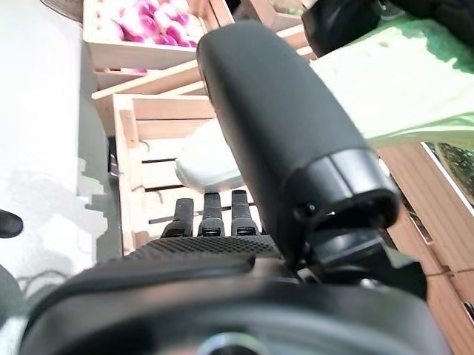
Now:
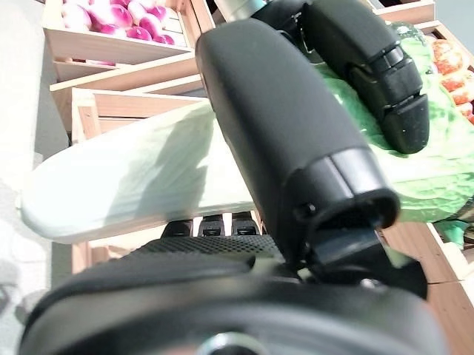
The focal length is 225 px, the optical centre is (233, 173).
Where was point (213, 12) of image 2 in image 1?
[234, 14]
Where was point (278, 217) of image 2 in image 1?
on the gripper
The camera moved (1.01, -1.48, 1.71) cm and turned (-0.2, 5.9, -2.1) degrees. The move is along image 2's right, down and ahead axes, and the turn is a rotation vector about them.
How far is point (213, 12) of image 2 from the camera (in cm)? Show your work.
In image 1: (234, 14)
Lens distortion: small
Without the rotation = (234, 14) rotated by (0.2, -5.9, 2.1) degrees = (217, 12)
Parallax in x = 217 - 213 = 4 px, too small to triangulate
Depth by eye ≈ 67.8 cm
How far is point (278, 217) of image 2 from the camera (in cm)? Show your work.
In image 1: it moves with the camera, so can't triangulate
Depth by eye ≈ 5.9 cm
